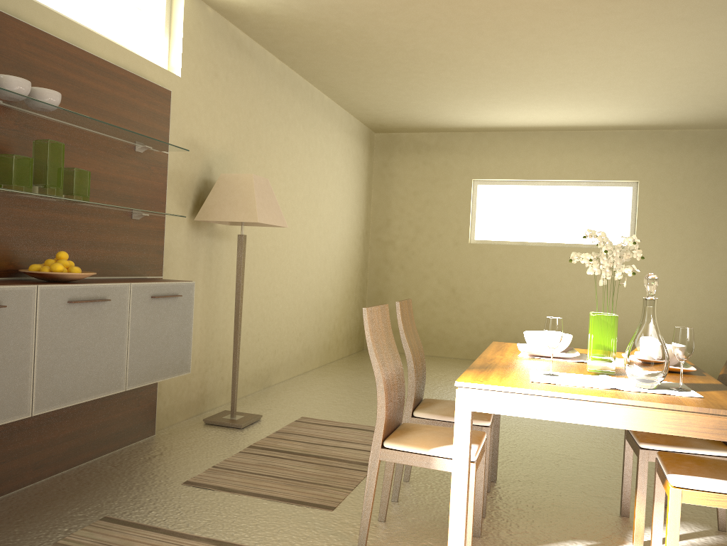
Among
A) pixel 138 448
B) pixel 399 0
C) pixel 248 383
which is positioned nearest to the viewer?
pixel 138 448

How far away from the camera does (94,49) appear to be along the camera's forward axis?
3476mm

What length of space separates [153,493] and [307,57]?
3924 millimetres

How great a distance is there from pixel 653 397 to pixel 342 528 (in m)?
1.48

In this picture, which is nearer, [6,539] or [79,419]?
[6,539]

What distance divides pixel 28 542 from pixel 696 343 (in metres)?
7.28

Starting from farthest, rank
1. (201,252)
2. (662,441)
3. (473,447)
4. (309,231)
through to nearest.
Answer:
(309,231) → (201,252) → (662,441) → (473,447)

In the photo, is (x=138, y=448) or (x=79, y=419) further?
(x=138, y=448)

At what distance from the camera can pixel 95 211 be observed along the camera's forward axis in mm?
3499

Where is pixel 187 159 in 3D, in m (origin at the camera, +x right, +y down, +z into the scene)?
(-1.23, -0.79, 4.40)

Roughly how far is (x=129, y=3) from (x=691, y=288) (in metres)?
6.73

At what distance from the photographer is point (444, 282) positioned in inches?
330

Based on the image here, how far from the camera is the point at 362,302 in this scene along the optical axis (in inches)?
336

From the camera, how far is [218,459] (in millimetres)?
3720

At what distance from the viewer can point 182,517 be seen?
113 inches

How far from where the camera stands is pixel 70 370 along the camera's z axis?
2.91 m

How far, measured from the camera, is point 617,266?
8.70ft

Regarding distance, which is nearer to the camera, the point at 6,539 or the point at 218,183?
the point at 6,539

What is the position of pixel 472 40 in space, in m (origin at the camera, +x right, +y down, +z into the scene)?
(0.86, -1.83, 4.95)

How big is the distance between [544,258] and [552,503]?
201 inches

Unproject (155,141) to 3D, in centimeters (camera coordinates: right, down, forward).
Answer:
(-118, -75, 359)

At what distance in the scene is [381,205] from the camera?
8.65 metres

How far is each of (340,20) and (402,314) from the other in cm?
258
